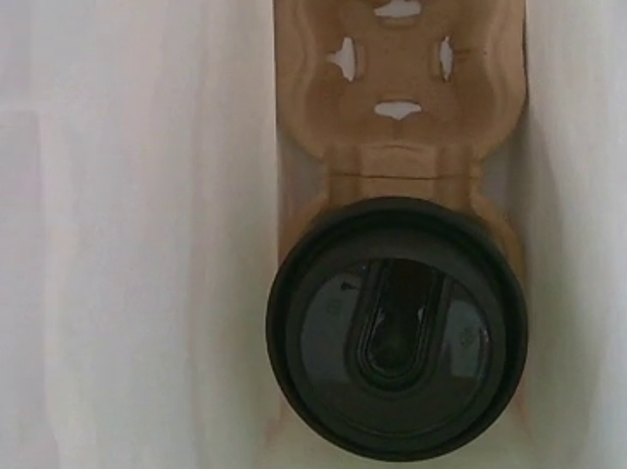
**Question:** If a background remover erased everything farther away than the nearer of the takeout coffee at (396, 331) and the brown cardboard carrier at (400, 57), would the takeout coffee at (396, 331) be erased?
**Answer:** No

**Question:** If the lens is focused on the takeout coffee at (396, 331), should I tell the photographer to turn the focus farther or nearer to sharpen the brown cardboard carrier at (400, 57)?
**Answer:** Farther

**Question:** Should someone push the brown cardboard carrier at (400, 57) leftward, as the camera sees it, to bring it within the gripper's reach?
**Answer:** Yes

